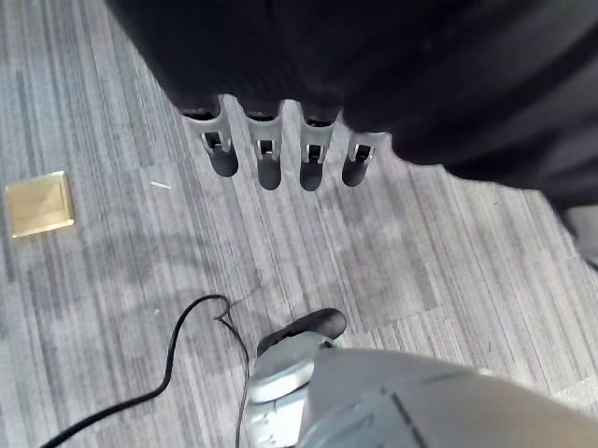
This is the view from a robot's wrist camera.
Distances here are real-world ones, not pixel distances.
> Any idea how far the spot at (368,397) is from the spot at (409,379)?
~2.4 centimeters
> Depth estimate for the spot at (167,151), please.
~63.2 centimeters
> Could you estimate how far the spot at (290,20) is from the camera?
~7.4 centimeters
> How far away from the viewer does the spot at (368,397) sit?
~15.6 centimeters
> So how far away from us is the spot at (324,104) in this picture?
~13.1 centimeters
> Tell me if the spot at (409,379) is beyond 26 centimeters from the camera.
no
